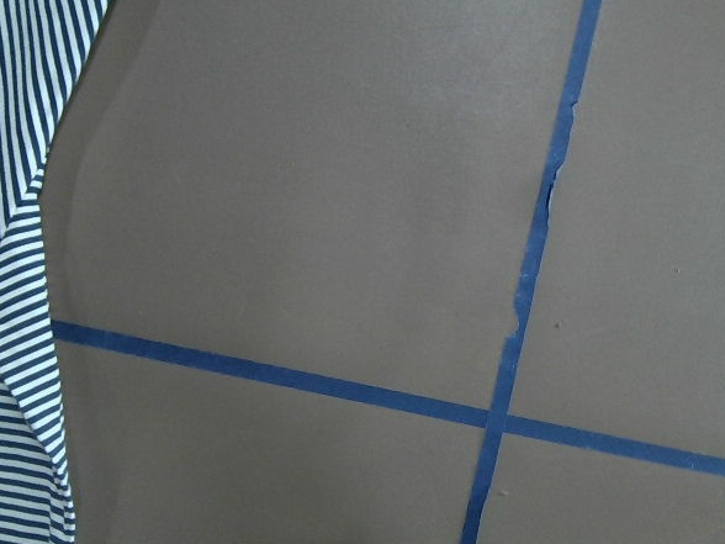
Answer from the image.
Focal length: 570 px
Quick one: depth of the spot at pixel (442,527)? roughly 30.4cm
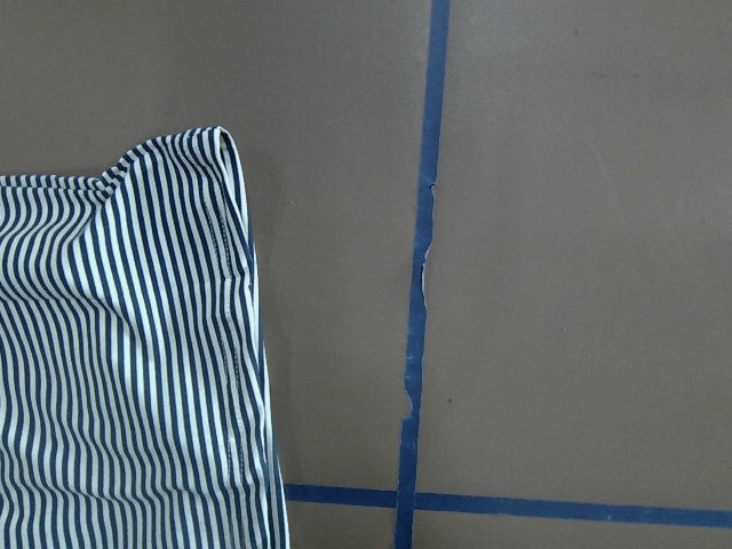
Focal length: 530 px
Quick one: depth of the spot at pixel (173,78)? roughly 30.0cm
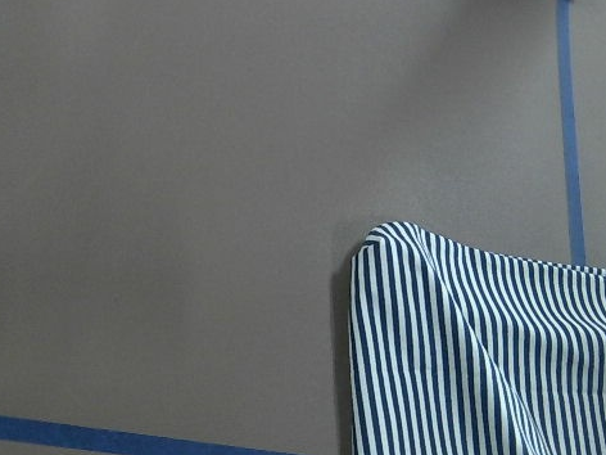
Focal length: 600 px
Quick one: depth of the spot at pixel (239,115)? roughly 34.4cm
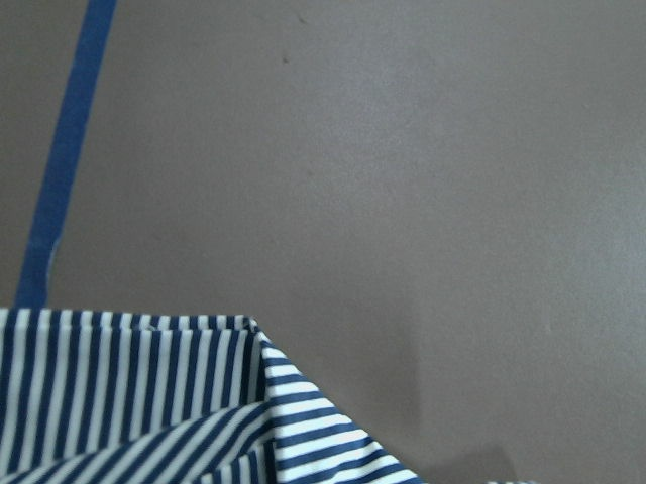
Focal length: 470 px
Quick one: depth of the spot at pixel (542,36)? roughly 23.7cm
